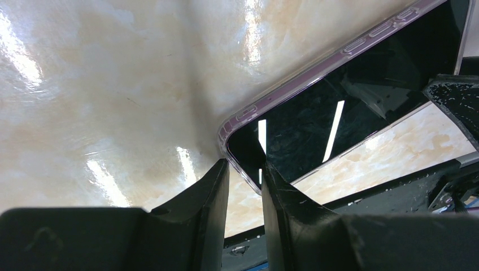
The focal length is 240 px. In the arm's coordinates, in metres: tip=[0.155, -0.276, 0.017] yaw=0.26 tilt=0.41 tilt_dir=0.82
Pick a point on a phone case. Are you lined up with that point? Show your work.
Phone case: at (391, 25)
Spot straight below the gripper: (243, 167)
Error right in the image ≈ 0.079 m
Error up in the image ≈ 0.076 m
Image right, in the arm's axes = (cos(yaw), sin(yaw)) = (cos(0.26), sin(0.26)) = (0.966, 0.257)
Image up, in the arm's axes = (-sin(yaw), cos(yaw)) = (-0.257, 0.966)
Move = error right · image right + error up · image up = 0.079 · (0.966, 0.257) + 0.076 · (-0.257, 0.966) = (0.057, 0.094) m
New position = tip + move = (0.155, -0.276) + (0.057, 0.094) = (0.212, -0.182) m
Distance to move = √(0.057² + 0.094²) = 0.110 m
Lined up (within 0.02 m)? 0.110 ≥ 0.02, so no
